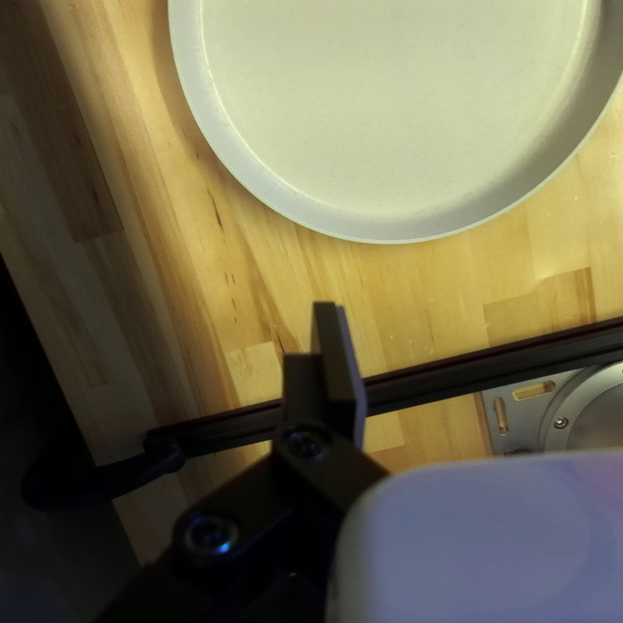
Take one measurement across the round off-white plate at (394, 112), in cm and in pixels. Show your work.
Actual size ≈ 22.3 cm
Edge pixels: (197, 121), (596, 121)
Apparent size = 596 − 197 = 399 px
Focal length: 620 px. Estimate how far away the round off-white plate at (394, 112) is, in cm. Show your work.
Depth = focal length × actual size ÷ apparent size = 620 × 22.3 ÷ 399 = 34.7 cm
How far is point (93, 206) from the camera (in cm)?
39.0
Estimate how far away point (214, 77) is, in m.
0.355
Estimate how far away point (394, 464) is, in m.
0.453
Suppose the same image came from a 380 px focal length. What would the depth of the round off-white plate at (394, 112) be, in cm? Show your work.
Depth = focal length × actual size ÷ apparent size = 380 × 22.3 ÷ 399 = 21.2 cm
